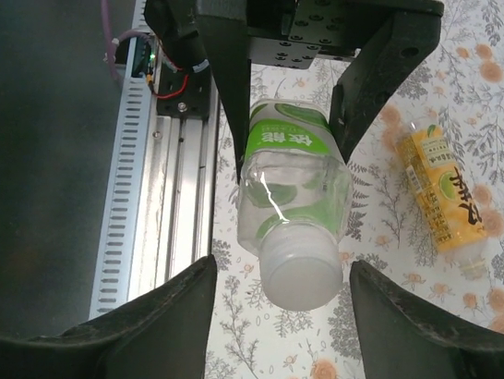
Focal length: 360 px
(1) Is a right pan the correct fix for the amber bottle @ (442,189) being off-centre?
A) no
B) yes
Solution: B)
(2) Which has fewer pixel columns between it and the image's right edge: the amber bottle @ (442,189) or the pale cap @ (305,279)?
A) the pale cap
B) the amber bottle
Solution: B)
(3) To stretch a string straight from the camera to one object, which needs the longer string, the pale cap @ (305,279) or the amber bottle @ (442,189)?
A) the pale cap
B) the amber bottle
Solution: B)
